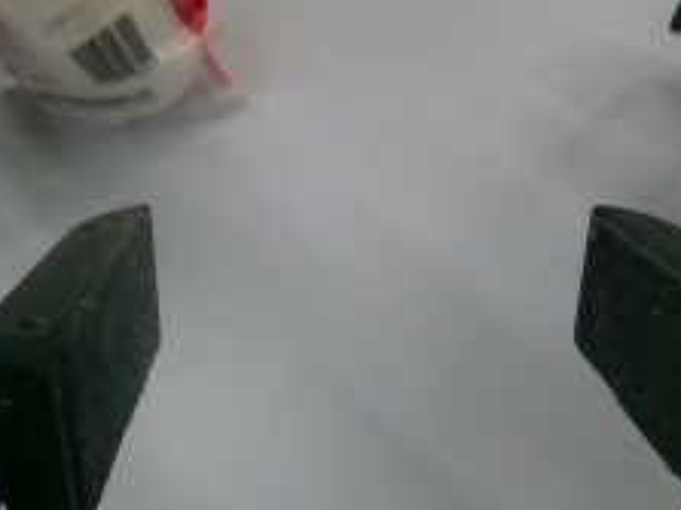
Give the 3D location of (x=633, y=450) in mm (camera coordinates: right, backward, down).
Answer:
(75, -175, 50)

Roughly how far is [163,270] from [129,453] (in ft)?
0.201

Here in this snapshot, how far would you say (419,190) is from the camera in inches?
8.93

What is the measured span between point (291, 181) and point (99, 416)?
6.61 inches

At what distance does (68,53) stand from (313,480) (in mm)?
152

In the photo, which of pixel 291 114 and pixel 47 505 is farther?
pixel 291 114

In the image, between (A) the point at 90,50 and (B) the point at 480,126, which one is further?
(B) the point at 480,126

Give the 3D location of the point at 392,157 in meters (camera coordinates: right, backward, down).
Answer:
(0.018, -0.237, -0.035)

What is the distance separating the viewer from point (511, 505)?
17.2cm

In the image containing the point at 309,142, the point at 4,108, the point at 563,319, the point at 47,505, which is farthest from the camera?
the point at 4,108

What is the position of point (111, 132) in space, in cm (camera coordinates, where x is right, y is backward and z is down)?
(-9.3, -26.4, -5.0)

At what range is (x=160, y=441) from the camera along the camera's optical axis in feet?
0.638

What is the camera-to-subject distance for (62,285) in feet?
0.246

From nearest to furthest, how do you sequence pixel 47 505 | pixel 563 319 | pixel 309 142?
pixel 47 505 < pixel 563 319 < pixel 309 142

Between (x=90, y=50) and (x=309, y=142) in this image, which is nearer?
(x=90, y=50)

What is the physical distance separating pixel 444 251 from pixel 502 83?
7.6cm

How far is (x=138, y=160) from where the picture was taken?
0.832ft

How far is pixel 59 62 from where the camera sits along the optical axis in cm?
21.2

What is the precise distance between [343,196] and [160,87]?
2.95 inches

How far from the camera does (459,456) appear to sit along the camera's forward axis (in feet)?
0.592

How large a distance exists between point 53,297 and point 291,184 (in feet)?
0.550

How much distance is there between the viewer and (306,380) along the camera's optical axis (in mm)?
198

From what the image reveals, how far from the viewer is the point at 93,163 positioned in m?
0.257
